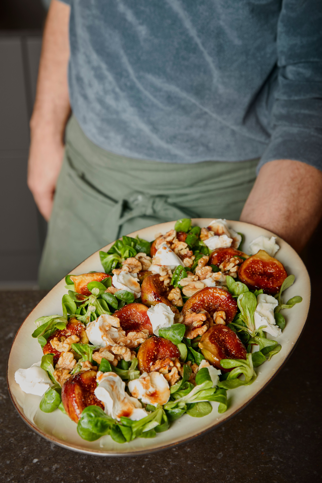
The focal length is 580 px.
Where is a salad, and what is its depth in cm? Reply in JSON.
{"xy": [160, 330], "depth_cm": 58.0}
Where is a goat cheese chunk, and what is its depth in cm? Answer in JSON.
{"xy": [117, 398], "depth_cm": 52.6}
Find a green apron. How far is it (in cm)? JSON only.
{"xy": [129, 199], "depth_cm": 96.8}
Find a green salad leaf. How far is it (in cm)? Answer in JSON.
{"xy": [247, 309], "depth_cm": 60.6}
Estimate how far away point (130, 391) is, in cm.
53.8
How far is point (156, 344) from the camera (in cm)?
57.2
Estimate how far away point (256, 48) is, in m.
0.831
